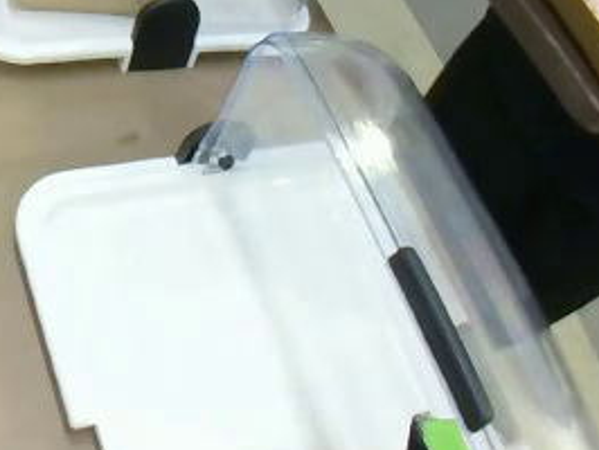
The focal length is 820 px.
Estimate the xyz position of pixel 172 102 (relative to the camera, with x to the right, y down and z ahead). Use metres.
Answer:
(-0.103, -0.100, 0.655)

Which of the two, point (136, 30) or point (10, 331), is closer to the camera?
point (10, 331)

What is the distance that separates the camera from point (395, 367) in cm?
59.4

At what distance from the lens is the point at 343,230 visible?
64.4cm

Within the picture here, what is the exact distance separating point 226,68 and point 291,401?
0.300 meters

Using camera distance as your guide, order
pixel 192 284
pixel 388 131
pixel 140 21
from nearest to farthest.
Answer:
pixel 388 131 < pixel 192 284 < pixel 140 21

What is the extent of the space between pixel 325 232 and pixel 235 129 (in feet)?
0.401

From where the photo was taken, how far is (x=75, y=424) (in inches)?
18.31

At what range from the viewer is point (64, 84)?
2.049 ft

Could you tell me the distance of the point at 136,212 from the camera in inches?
22.65

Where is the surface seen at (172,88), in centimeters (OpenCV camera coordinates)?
(-10.4, -11.3, 66.3)

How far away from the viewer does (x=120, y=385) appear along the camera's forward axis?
0.506 meters

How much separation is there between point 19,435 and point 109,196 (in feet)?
0.593

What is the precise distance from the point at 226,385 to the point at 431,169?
0.655 feet

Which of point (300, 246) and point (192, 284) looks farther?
point (300, 246)

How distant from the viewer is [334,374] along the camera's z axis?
0.573 m

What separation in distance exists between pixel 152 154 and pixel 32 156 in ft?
0.305

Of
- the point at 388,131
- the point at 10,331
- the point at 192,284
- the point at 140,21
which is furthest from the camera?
the point at 140,21

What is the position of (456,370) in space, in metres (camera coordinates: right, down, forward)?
(0.072, 0.066, 0.366)

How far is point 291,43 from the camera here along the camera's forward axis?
1.555 feet

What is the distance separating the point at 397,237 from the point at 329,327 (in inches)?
7.77

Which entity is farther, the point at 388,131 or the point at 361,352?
the point at 361,352

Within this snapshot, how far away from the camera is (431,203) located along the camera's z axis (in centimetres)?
43.8
